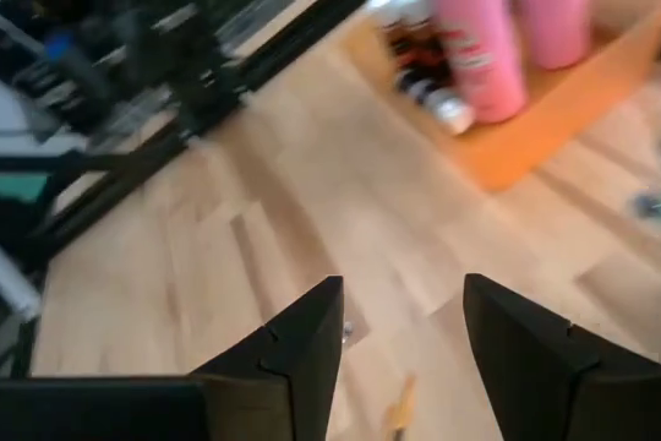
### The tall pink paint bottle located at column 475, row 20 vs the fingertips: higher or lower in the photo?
Higher

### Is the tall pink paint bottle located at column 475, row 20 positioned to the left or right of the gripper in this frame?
Right

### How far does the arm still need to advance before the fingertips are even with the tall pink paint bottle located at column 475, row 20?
21.6 cm

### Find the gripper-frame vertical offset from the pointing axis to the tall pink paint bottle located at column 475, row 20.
Up: 9.0 cm

